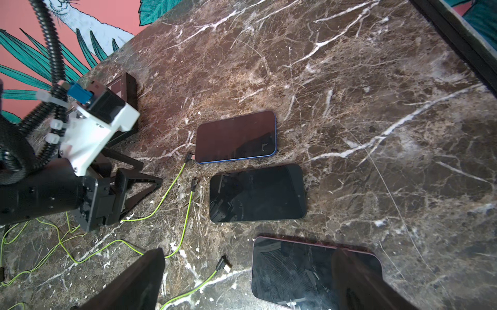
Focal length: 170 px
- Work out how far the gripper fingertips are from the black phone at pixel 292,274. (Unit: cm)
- Around 15.9 centimetres.
